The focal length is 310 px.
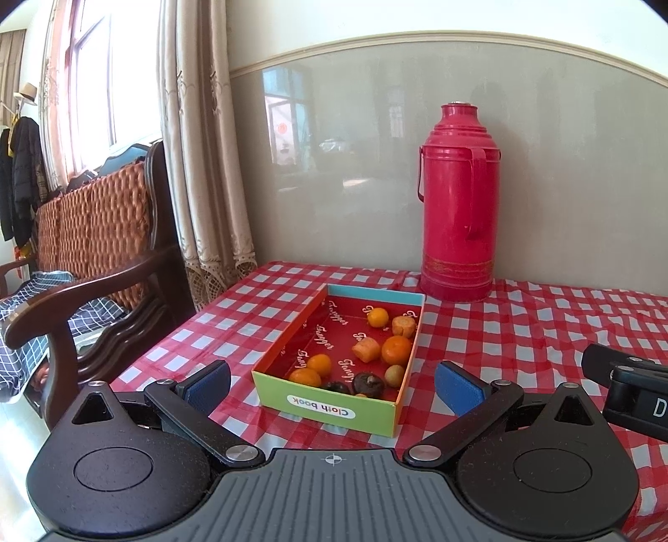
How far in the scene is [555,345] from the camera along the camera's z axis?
390 millimetres

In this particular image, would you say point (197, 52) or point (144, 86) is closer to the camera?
point (197, 52)

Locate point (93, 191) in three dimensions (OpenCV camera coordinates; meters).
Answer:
(-0.944, -0.380, 0.910)

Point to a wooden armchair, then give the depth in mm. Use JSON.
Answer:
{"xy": [84, 259], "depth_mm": 983}

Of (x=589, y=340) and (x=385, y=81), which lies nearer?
(x=589, y=340)

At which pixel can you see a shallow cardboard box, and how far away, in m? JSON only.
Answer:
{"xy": [330, 411], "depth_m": 0.304}

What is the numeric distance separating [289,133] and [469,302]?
560 millimetres

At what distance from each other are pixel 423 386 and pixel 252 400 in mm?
213

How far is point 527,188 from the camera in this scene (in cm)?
54.0

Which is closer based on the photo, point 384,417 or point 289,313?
point 384,417

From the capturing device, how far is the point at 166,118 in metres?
0.628

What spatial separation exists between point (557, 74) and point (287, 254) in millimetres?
807

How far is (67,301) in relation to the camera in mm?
500

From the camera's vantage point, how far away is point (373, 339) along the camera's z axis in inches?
18.25

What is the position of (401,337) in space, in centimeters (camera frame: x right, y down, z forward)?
(8.9, 6.6, 40.2)

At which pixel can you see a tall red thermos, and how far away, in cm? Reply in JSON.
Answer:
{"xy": [457, 200], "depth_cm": 47.1}

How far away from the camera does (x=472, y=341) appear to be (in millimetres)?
439

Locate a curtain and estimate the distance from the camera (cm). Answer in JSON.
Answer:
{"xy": [196, 146], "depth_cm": 64.5}

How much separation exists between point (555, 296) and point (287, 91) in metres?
0.761

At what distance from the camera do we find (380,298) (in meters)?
0.496

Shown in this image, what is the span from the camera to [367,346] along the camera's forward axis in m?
0.410
